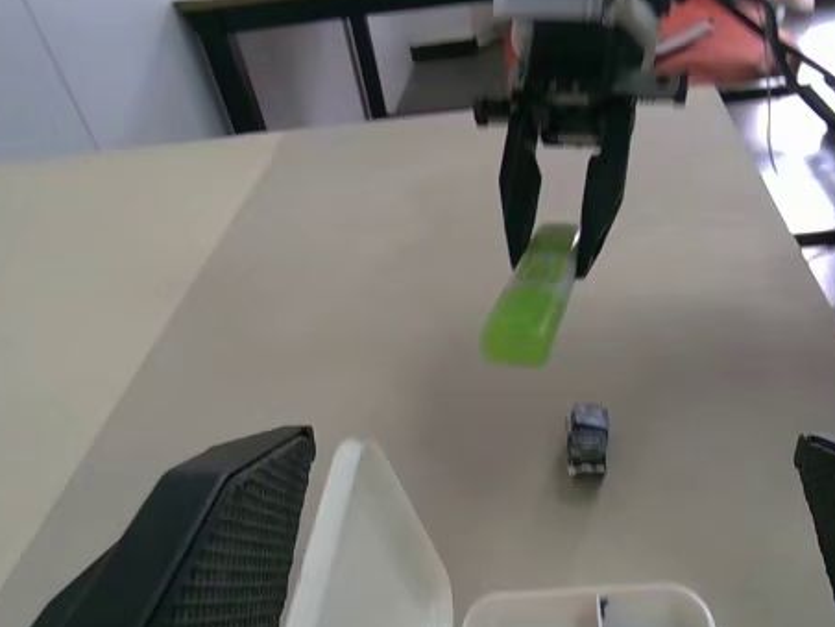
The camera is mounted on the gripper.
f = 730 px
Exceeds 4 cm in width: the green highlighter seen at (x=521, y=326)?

no

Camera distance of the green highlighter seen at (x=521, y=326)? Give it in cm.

27.3 cm

